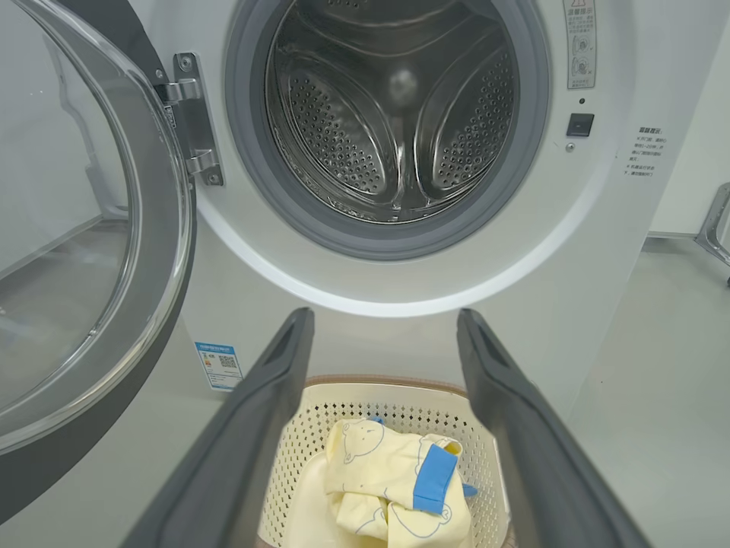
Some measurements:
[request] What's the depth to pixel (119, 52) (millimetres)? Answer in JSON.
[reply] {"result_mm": 274}
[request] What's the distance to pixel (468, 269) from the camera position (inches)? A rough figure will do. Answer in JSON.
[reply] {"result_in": 18}
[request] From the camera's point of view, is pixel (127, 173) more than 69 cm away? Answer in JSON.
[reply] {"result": false}
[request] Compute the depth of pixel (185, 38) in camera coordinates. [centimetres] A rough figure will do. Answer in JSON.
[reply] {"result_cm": 36}
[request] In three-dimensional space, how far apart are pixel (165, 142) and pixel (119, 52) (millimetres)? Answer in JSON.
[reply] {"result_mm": 70}
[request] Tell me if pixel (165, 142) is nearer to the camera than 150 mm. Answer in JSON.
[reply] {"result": false}
